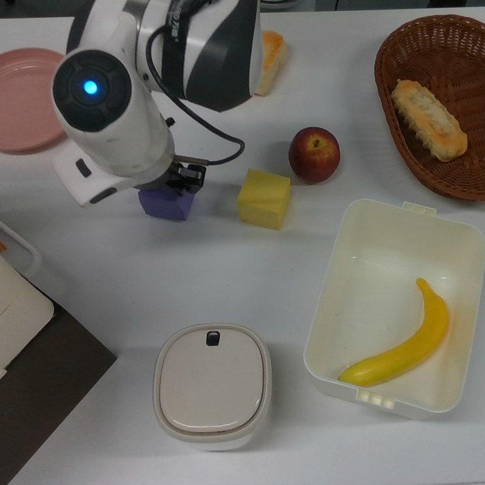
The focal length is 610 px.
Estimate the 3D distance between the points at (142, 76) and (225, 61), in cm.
8.6
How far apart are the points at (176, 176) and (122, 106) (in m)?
0.241
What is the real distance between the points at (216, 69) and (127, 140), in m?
0.107
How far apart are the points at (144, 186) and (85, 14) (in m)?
0.213
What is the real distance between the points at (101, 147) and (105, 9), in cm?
13.0
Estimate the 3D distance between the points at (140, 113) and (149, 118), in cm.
2.3
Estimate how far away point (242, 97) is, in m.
0.615
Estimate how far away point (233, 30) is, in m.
0.576
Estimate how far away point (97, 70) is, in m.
0.528
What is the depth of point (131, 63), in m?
0.554
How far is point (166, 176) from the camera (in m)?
0.732
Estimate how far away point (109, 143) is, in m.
0.553
